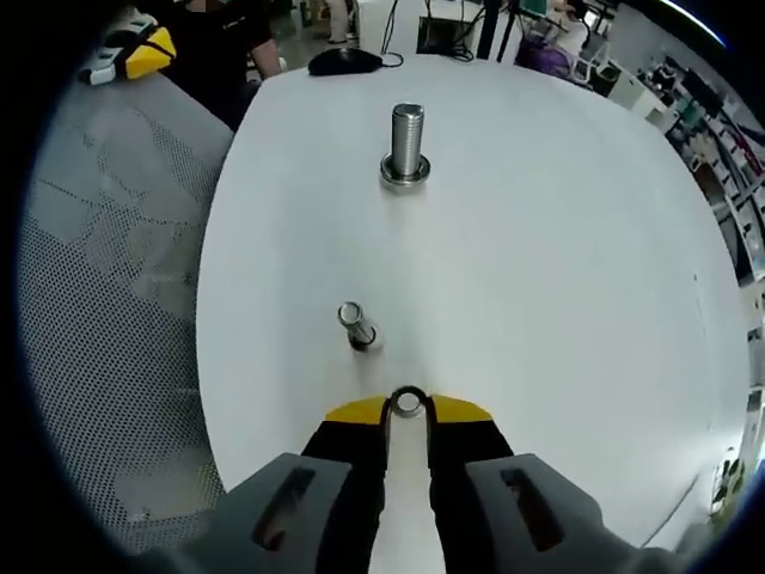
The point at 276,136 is zero centimetres above the table.
